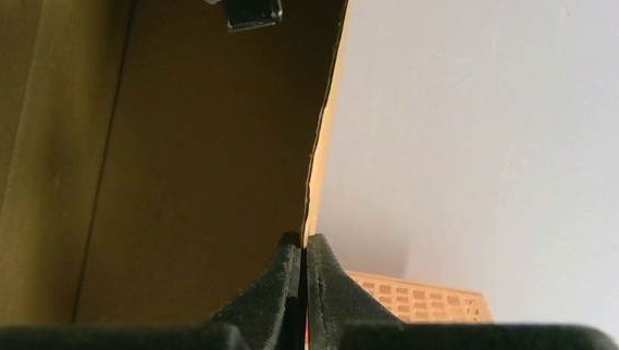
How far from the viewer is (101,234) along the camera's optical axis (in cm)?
19.2

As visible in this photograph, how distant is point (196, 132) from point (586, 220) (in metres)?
0.60

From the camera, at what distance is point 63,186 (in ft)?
0.57

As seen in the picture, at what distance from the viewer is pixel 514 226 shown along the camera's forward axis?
63.5 cm

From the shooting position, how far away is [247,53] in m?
0.18

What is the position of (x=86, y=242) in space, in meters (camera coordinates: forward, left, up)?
(0.192, 0.092, -0.028)

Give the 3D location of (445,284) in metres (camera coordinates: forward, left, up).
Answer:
(0.671, -0.194, -0.156)

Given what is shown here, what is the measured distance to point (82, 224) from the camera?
0.614 feet

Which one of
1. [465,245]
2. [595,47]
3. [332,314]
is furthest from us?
[465,245]

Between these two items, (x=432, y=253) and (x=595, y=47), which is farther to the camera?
(x=432, y=253)

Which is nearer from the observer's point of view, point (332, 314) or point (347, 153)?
point (332, 314)

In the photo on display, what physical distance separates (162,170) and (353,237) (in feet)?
1.65

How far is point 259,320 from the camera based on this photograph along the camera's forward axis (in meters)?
0.08

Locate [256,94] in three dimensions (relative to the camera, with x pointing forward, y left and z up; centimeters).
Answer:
(18.1, 2.0, 3.1)

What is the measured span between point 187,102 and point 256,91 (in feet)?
0.09

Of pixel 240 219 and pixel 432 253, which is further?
pixel 432 253

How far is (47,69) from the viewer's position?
0.16 metres

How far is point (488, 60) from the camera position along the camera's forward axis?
58.3 centimetres

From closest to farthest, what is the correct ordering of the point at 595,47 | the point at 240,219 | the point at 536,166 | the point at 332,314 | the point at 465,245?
1. the point at 332,314
2. the point at 240,219
3. the point at 595,47
4. the point at 536,166
5. the point at 465,245

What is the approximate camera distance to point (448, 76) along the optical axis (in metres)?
0.59

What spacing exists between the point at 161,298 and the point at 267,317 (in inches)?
4.90

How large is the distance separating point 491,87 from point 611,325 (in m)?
0.38

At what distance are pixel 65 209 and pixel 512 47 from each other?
1.800 ft
